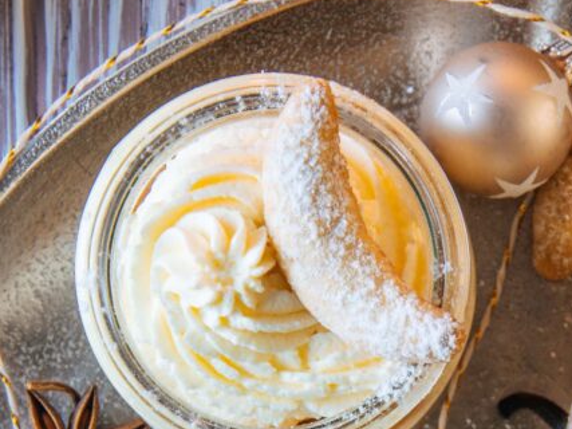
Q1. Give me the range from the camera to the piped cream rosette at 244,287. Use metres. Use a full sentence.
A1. Measured from the camera, the piped cream rosette at 244,287 is 0.376 metres away.

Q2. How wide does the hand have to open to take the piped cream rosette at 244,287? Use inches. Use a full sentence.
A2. For the piped cream rosette at 244,287, the width is 2.4 inches.

